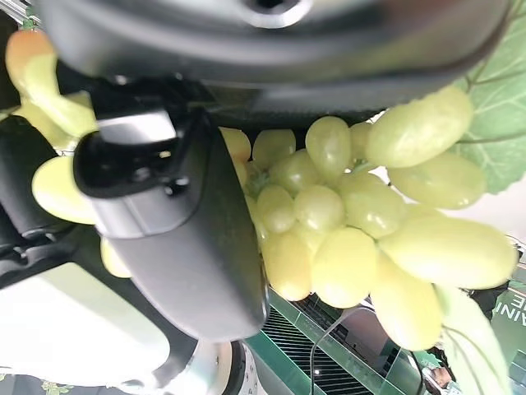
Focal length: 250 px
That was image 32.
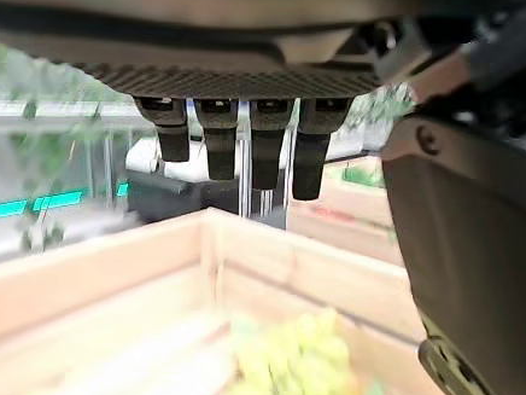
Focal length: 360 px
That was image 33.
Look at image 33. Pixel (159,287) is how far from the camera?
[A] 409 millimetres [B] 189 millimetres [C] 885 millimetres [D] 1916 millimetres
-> A
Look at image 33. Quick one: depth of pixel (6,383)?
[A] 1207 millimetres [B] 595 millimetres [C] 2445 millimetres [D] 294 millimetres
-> D
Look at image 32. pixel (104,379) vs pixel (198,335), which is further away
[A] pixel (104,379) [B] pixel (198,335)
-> A
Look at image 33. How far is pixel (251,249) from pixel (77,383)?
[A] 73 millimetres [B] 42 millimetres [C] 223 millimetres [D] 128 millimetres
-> C
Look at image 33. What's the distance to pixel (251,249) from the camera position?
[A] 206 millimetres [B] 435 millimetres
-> B
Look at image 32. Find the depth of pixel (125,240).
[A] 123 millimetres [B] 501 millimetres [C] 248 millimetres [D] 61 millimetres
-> D
